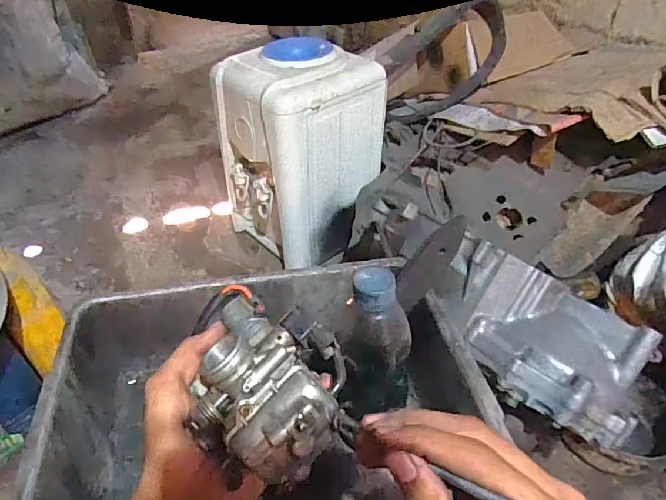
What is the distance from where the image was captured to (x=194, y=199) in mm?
1451

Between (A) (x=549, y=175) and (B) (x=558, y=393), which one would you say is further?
(A) (x=549, y=175)

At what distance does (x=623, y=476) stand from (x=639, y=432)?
0.393 ft

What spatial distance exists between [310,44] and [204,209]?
581 mm

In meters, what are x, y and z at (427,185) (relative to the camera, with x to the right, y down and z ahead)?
(0.215, -0.150, 1.103)

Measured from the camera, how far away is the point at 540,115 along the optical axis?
991 millimetres

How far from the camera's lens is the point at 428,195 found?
109.8cm

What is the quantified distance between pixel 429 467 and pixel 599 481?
2.633ft

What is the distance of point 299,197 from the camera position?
3.441 ft

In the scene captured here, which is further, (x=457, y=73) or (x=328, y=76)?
(x=457, y=73)

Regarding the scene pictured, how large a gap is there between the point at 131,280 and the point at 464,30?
3.402ft

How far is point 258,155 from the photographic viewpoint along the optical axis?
1.025m

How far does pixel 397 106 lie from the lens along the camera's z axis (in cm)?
127.5

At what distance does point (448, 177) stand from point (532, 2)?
735 mm

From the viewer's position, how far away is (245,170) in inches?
45.21

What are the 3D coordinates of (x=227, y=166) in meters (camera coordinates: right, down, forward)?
(-0.268, -0.212, 1.170)

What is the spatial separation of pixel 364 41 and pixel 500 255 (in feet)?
5.250

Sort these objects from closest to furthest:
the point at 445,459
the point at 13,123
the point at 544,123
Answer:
1. the point at 445,459
2. the point at 544,123
3. the point at 13,123

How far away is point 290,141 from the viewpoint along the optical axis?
0.949 meters

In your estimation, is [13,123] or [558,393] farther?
[13,123]

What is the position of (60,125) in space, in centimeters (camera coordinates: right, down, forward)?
(-107.3, -48.9, 176.8)

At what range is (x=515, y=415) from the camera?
0.672 meters

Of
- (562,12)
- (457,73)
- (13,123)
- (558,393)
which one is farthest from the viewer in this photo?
(13,123)
